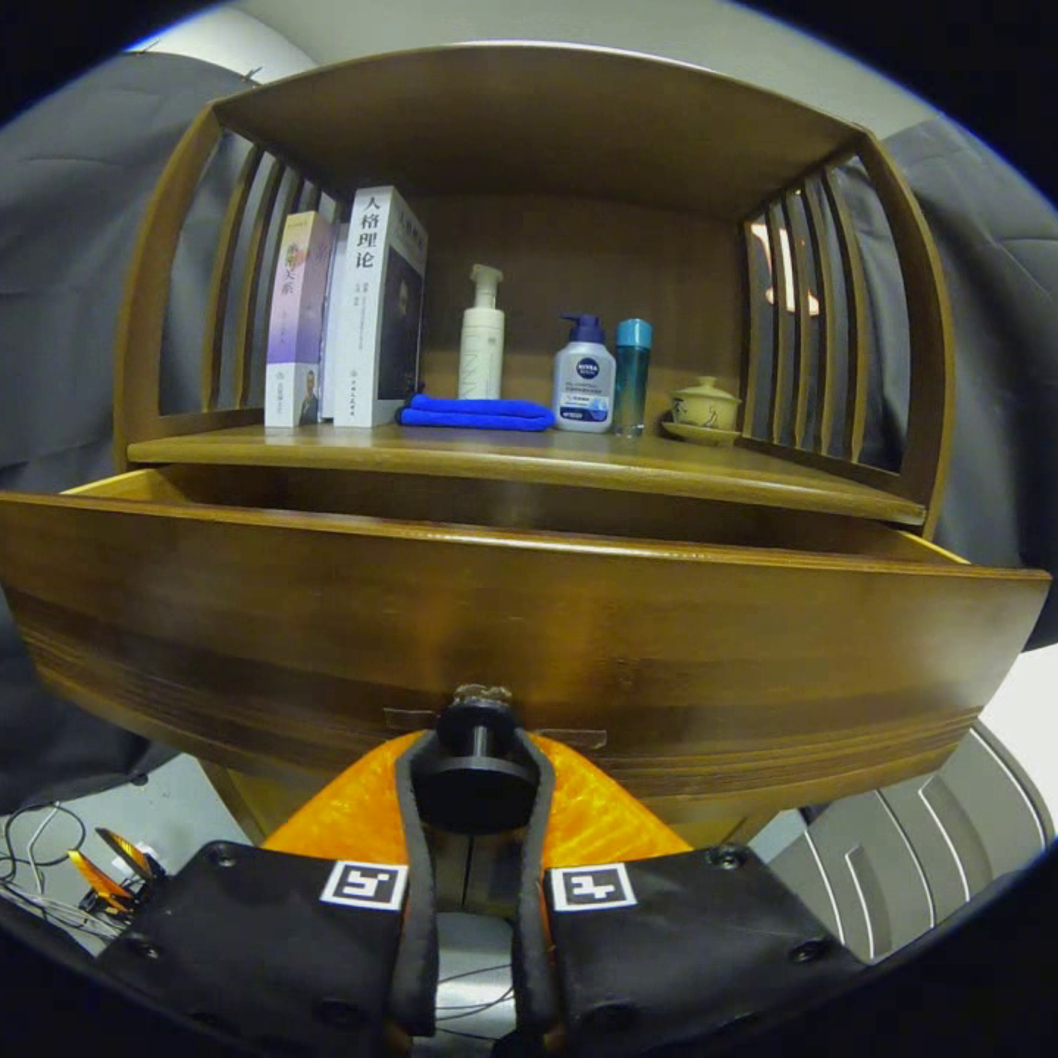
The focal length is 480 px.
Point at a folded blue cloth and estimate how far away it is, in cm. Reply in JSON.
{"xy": [476, 413], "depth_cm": 41.2}
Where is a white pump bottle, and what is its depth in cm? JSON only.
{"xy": [481, 335], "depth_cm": 43.8}
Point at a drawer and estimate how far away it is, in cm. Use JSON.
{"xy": [506, 632], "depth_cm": 14.9}
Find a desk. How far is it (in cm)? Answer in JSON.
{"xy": [535, 457], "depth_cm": 24.8}
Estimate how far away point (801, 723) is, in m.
0.155
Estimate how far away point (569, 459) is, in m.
0.247
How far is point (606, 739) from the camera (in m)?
0.160
